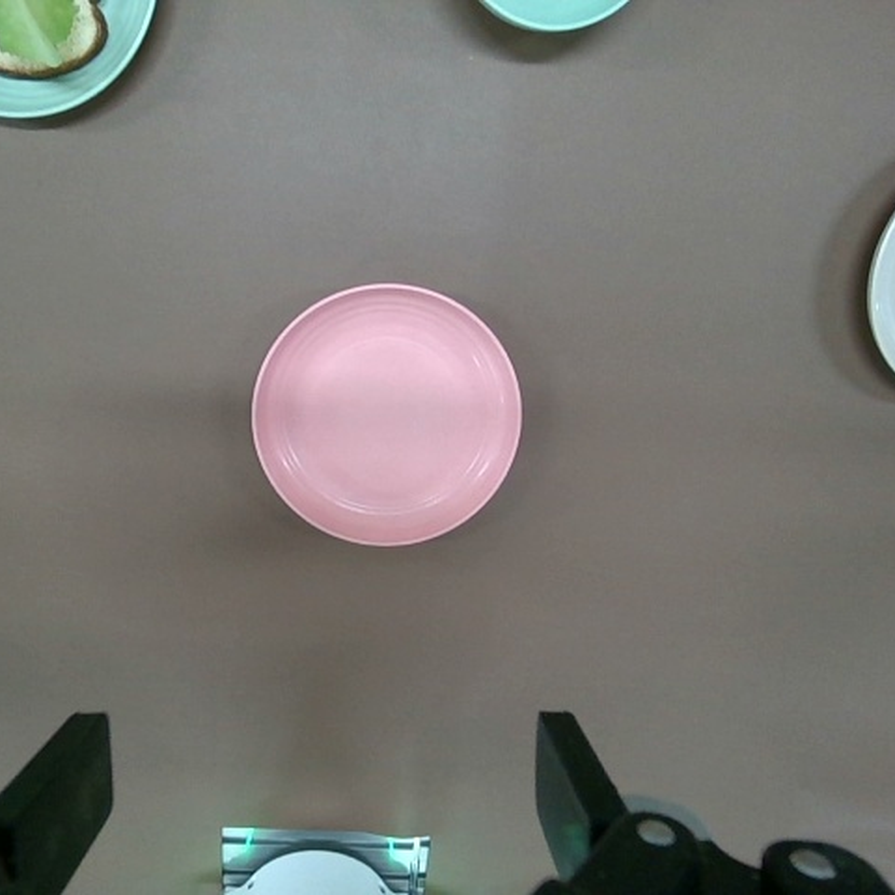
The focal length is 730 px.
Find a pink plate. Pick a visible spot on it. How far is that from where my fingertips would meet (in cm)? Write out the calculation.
Where the fingertips would meet: pixel (325, 728), depth ≈ 16.4 cm
Pink plate: pixel (386, 414), depth ≈ 55.2 cm
Ahead = object depth - fingertip depth = 55.2 - 16.4 = 38.8 cm
Right of the fingertips ≈ 2.2 cm
Down from the fingertips ≈ -9.3 cm
Total distance = √(ahead² + right² + down²) = √(38.8² + 2.2² + (-9.3)²) = 40.0 cm
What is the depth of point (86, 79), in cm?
47.5
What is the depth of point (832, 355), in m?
0.546
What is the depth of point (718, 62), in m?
0.487
